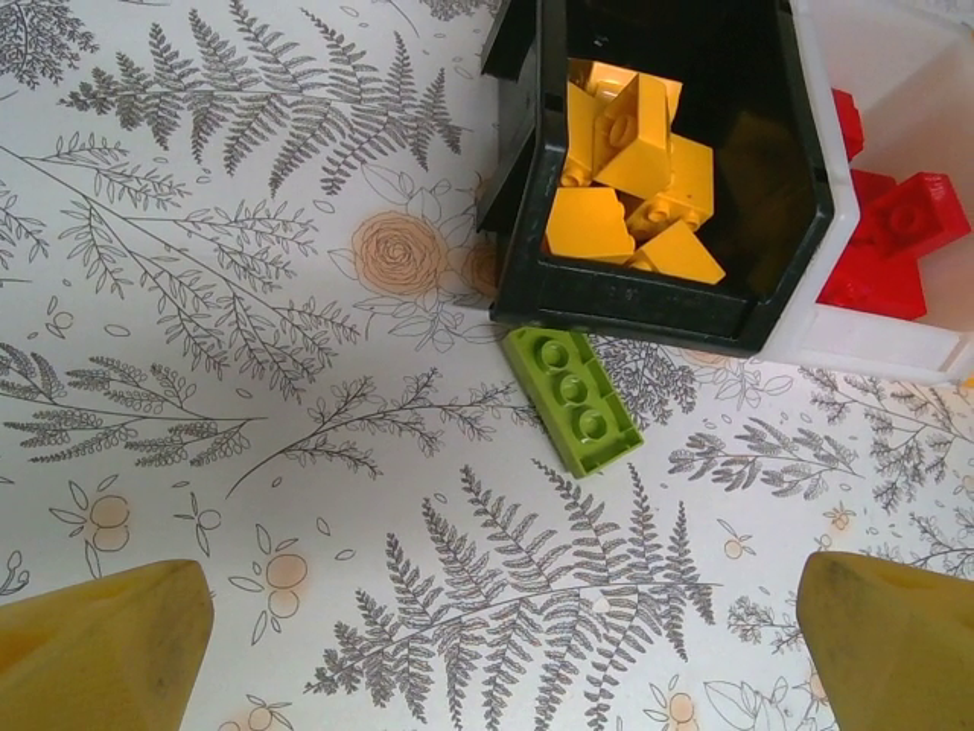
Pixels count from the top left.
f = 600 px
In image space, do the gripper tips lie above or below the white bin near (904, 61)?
below
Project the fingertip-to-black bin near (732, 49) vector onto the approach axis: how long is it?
about 0.247 metres
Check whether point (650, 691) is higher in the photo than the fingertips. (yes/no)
no
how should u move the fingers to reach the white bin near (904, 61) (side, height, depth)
0.215 metres to the right, 0.081 metres up and 0.281 metres forward
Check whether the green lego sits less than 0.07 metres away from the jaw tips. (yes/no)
no
